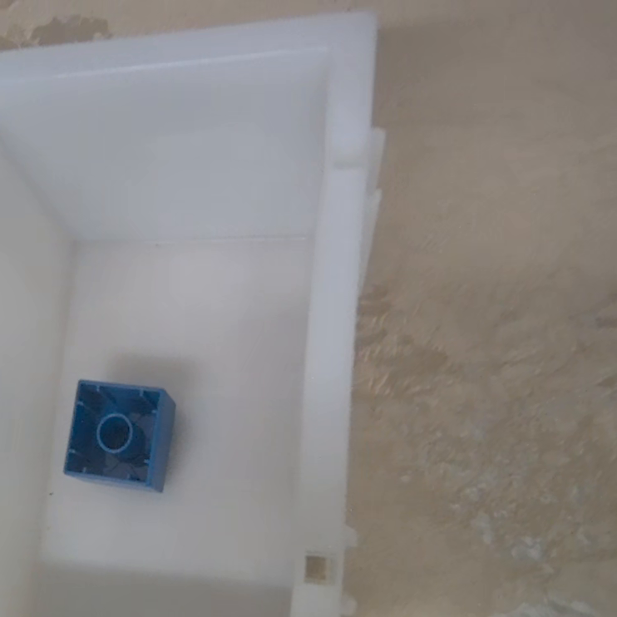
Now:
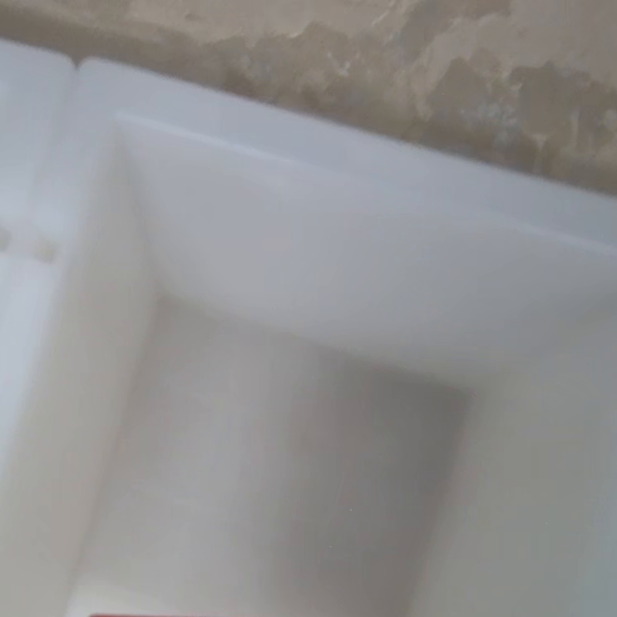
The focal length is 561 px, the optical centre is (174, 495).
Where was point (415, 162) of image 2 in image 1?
out of view
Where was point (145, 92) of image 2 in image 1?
out of view
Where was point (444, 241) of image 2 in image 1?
out of view
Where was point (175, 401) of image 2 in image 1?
out of view
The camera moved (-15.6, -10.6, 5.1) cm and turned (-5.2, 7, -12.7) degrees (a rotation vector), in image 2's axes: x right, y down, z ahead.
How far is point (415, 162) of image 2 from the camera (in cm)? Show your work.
Same point in image 1: out of view, so can't triangulate
Estimated depth ≈ 10.1 cm
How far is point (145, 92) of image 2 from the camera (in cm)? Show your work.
Same point in image 1: out of view, so can't triangulate
Estimated depth ≈ 10.7 cm
